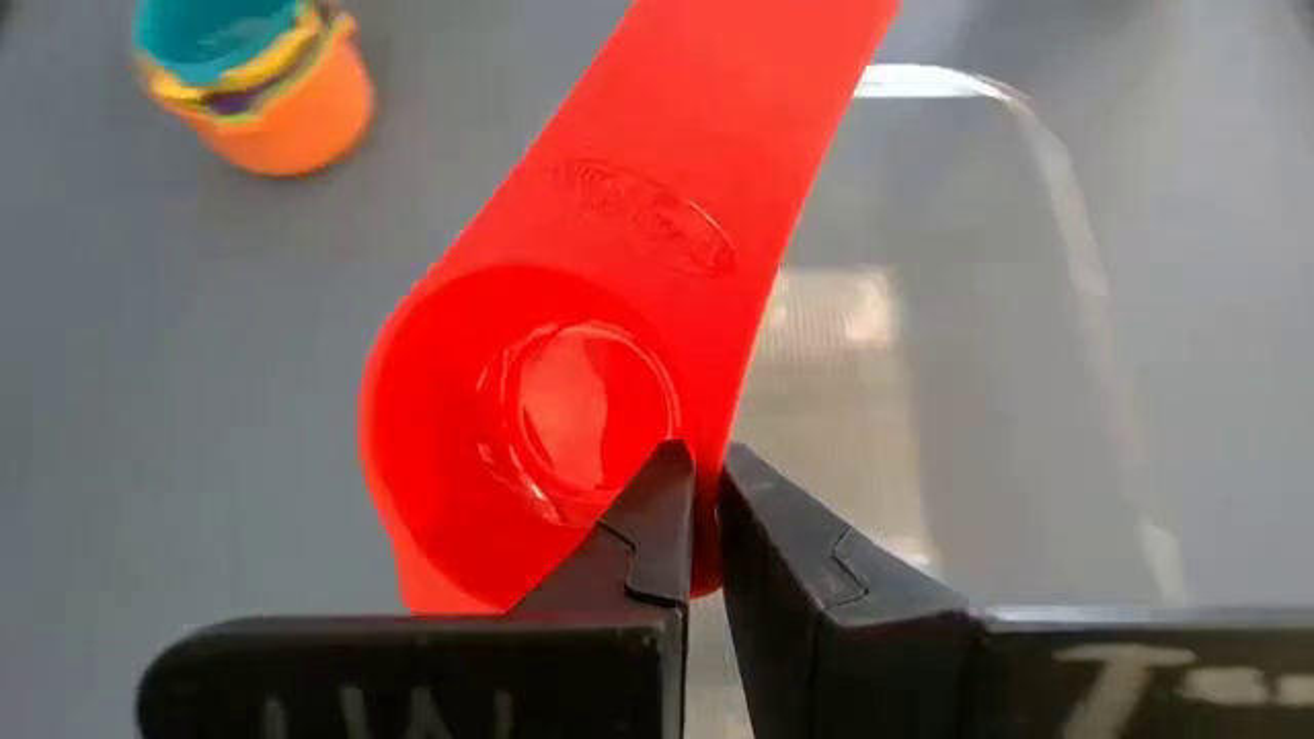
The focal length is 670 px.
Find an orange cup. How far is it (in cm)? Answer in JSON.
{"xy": [302, 126], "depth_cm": 30.6}
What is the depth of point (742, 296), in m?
0.09
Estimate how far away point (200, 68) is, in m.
0.26
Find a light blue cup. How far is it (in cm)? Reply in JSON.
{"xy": [198, 37], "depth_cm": 28.5}
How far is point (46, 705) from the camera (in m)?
0.25
